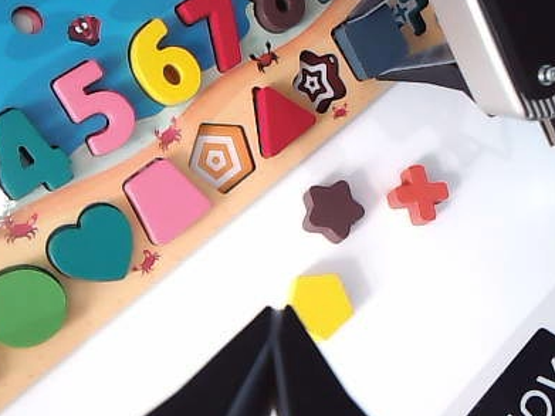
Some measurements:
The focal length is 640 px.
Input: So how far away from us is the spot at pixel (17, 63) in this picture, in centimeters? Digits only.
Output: 26.6
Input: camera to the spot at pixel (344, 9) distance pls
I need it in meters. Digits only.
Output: 0.349
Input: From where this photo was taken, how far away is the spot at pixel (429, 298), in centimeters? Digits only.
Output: 34.1
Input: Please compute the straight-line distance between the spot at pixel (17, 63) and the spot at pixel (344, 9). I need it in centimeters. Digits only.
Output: 17.0
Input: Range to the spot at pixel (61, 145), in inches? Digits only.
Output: 10.6
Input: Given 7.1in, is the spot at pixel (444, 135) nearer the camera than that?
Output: No
